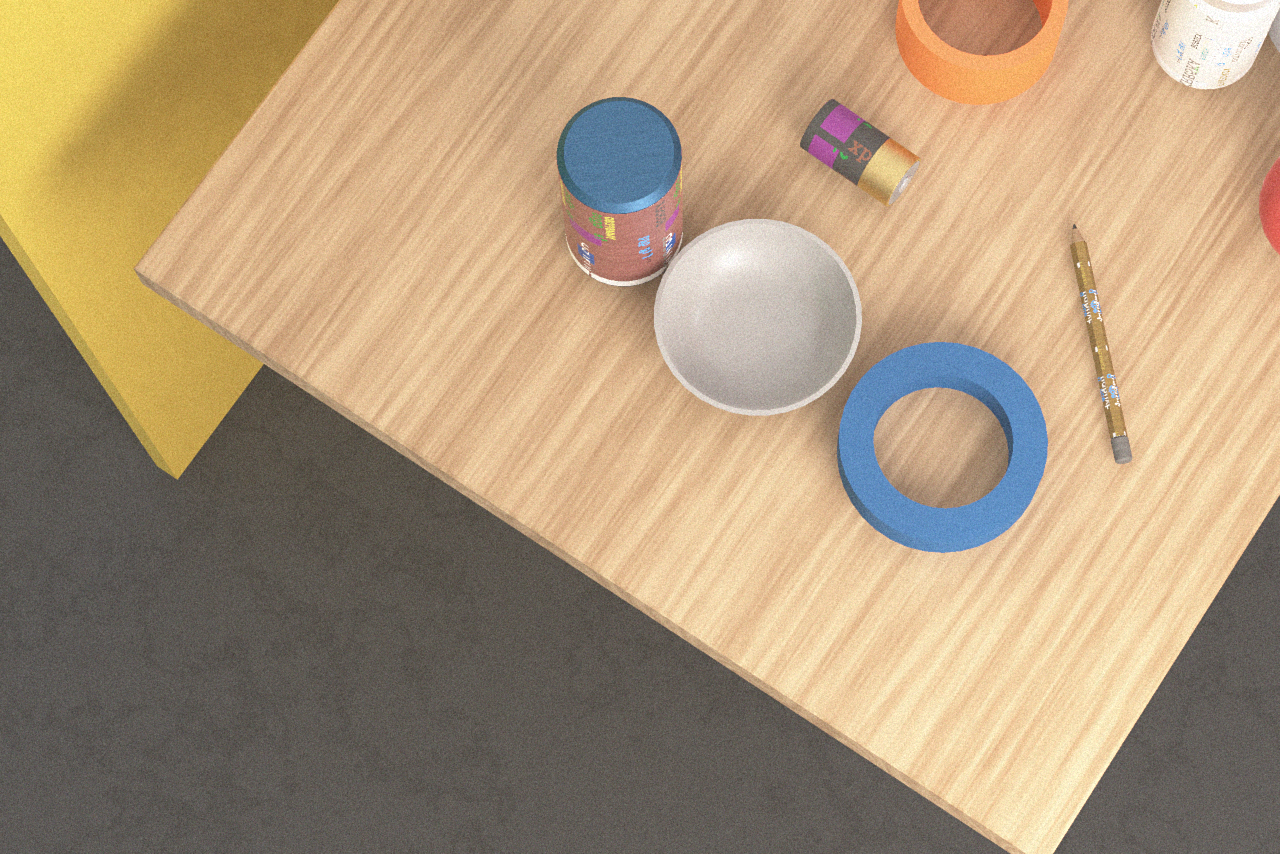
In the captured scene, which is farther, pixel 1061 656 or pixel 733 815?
pixel 733 815

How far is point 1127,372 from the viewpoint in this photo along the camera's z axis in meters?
1.54

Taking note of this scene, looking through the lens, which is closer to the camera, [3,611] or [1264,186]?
[1264,186]

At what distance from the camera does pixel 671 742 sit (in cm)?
210.3

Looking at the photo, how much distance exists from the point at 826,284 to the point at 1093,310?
0.15m

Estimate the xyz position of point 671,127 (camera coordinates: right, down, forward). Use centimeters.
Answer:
(1.7, -15.8, 145.5)

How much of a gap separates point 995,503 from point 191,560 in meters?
0.85

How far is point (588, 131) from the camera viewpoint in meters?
1.45

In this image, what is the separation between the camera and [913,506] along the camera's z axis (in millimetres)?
1492

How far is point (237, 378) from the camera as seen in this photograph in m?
2.16

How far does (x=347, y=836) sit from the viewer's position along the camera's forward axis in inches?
82.18

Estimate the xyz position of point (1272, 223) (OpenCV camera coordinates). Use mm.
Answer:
(346, -111, 1513)

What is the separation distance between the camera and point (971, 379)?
59.53 inches

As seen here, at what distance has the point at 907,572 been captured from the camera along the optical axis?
150.6cm

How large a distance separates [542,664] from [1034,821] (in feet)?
2.35

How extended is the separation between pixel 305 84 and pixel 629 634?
66.7 cm
